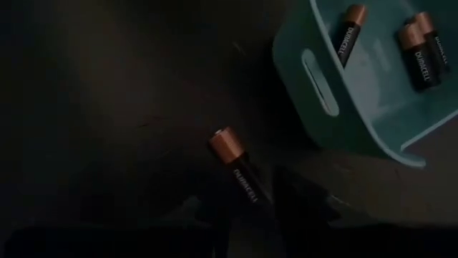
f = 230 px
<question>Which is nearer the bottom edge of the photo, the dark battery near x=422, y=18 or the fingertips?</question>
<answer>the fingertips</answer>
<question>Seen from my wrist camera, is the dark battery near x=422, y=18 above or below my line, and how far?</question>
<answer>up by 2.9 in</answer>
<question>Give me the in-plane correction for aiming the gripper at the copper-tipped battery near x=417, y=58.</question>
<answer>right by 4.8 in, up by 1.8 in</answer>
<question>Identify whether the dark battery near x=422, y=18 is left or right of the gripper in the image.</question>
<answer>right</answer>
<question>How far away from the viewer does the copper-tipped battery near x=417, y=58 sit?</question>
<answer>6.5 in</answer>
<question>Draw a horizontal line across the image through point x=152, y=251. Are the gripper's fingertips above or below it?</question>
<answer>above</answer>
